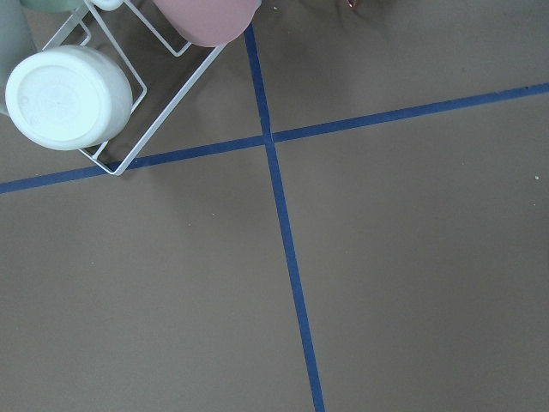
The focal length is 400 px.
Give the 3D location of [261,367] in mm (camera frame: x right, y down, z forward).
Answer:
(-14, 157, 394)

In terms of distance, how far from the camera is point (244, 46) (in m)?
0.39

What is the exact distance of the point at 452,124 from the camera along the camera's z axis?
1.303 feet

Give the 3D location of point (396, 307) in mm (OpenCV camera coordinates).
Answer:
(121, 99, 397)

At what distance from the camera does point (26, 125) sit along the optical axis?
9.11 inches

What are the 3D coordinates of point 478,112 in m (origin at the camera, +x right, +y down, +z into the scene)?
(0.203, -0.096, 0.398)

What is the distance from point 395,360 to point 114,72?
0.36m

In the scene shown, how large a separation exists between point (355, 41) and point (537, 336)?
34.7cm

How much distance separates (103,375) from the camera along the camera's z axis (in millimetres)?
392

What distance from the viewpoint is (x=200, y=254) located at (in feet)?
1.29

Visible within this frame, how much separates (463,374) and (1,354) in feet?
1.50

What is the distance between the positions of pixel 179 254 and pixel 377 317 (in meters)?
0.20

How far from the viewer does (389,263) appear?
396 millimetres

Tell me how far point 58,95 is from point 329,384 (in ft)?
1.12

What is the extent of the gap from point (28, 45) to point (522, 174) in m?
0.45

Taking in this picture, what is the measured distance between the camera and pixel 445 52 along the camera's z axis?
39.7 centimetres

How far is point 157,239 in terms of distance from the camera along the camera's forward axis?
0.39m

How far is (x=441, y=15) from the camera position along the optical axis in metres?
0.40
